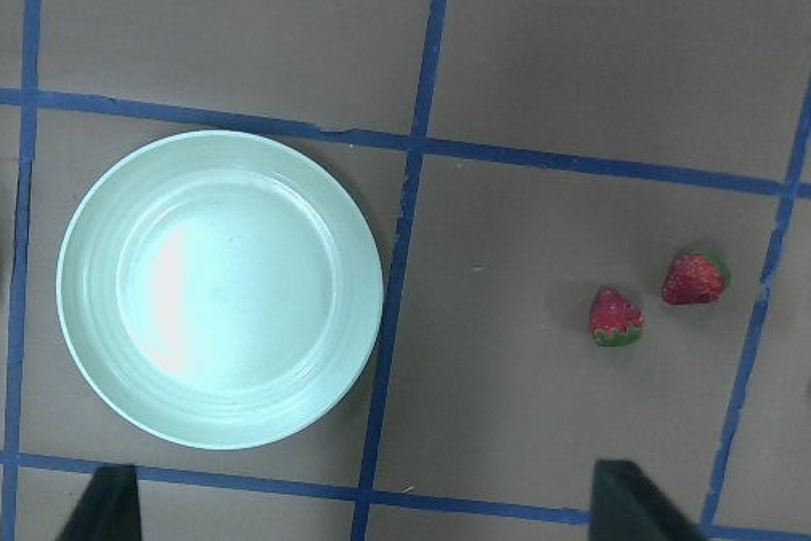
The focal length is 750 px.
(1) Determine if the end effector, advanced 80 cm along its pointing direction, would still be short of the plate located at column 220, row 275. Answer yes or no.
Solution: no
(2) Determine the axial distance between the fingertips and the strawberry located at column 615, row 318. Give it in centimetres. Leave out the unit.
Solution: 30.3
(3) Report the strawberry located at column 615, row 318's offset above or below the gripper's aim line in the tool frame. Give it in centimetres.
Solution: 3.7 down
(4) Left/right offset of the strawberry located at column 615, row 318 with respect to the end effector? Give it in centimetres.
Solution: 16.9 right
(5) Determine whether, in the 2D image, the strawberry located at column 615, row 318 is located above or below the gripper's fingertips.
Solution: above
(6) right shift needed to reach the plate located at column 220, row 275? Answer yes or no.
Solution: no
